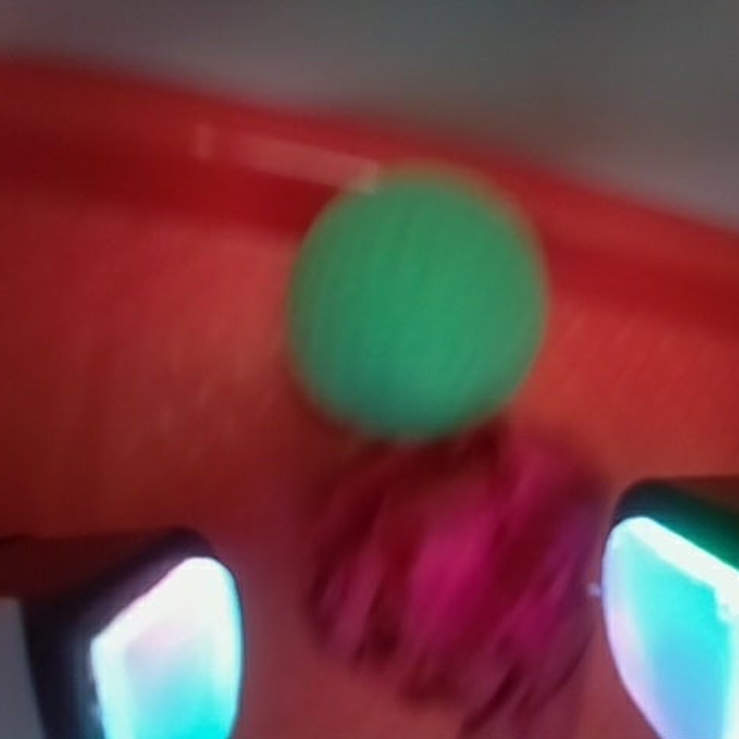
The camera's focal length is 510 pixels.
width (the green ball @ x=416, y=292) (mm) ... 37
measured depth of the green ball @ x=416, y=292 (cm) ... 6.9
